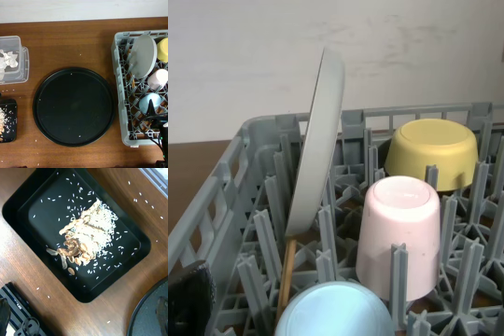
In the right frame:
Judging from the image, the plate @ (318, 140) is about 15 cm long.
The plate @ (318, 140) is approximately 2 cm in width.
